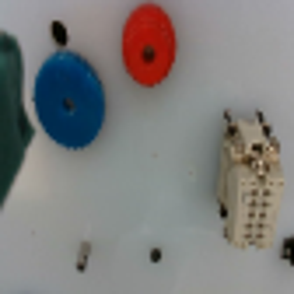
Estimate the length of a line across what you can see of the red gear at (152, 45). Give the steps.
Actual size ≈ 5.2 cm
Edges: (124, 45), (173, 45)
Size in the image = 173 - 124 = 49 px
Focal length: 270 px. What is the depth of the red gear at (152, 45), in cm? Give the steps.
Distance = focal length * actual size / size in the image = 270 * 5.2 / 49 = 28.7 cm
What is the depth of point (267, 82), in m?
0.304
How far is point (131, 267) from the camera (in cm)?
41.0
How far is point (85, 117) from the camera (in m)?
0.327
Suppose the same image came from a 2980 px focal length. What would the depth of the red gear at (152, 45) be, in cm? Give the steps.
Distance = focal length * actual size / size in the image = 2980 * 5.2 / 49 = 316.2 cm
